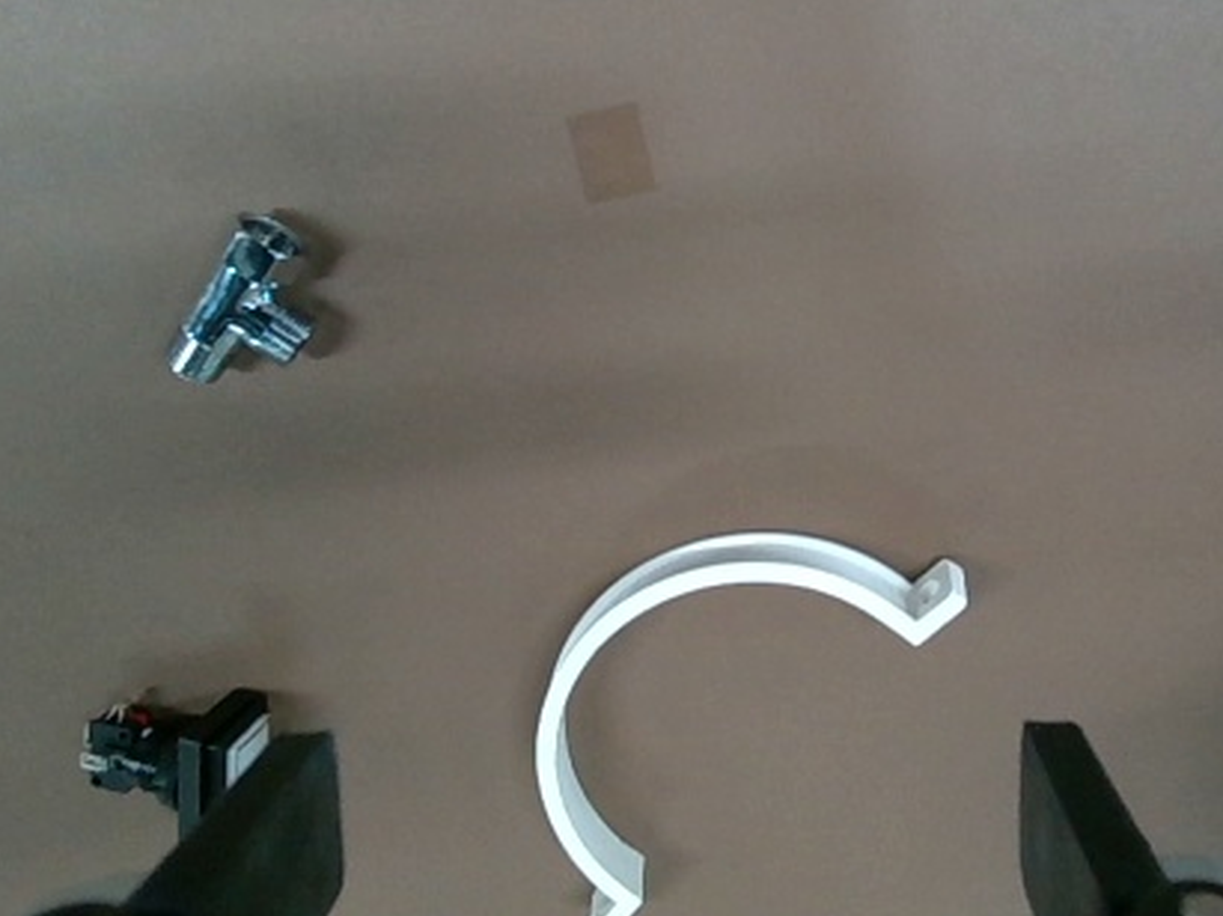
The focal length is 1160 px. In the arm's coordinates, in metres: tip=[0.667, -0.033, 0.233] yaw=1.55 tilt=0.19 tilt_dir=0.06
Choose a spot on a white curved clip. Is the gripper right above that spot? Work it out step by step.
White curved clip: pixel (793, 560)
Going straight down, the gripper lands at: (716, 298)
Gap right in the picture ~ 0.025 m
Gap up in the picture ~ -0.096 m
Picture right, in the arm's axes = (cos(yaw), sin(yaw)) = (cos(1.55), sin(1.55)) = (0.021, 1.000)
Picture up, in the arm's axes = (-sin(yaw), cos(yaw)) = (-1.000, 0.021)
Move = gap right * picture right + gap up * picture up = 0.025 * (0.021, 1.000) + (-0.096) * (-1.000, 0.021) = (0.097, 0.023) m
Target = tip + move = (0.667, -0.033) + (0.097, 0.023) = (0.764, -0.010) m
Length of the move = sqrt(0.097**2 + 0.023**2) = 0.100 m
Lined up (within 0.02 m)? 0.100 >= 0.02, so no
